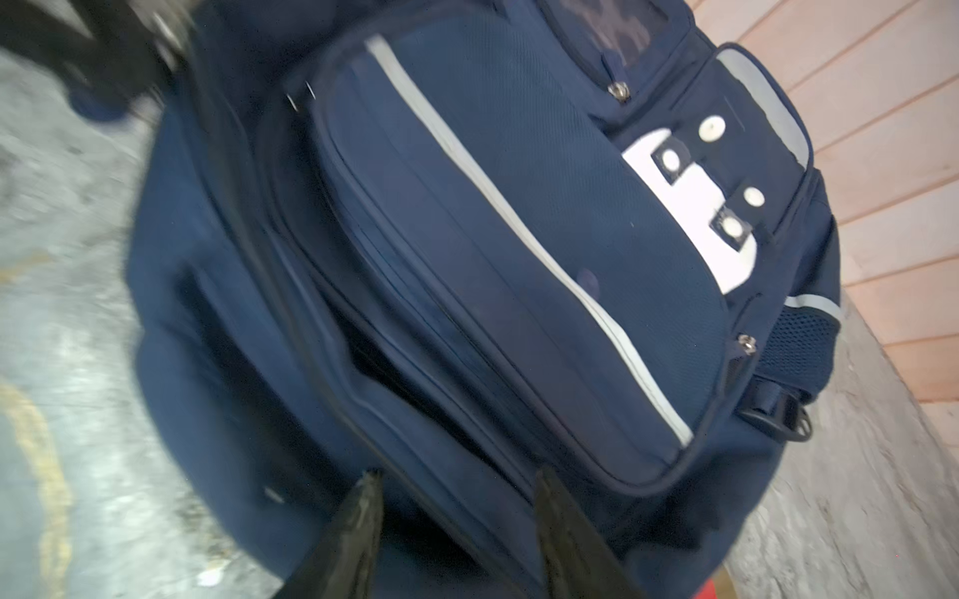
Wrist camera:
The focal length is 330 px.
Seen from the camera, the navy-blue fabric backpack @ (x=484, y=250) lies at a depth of 144 mm.
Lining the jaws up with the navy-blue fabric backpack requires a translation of 14 mm right and 38 mm up.
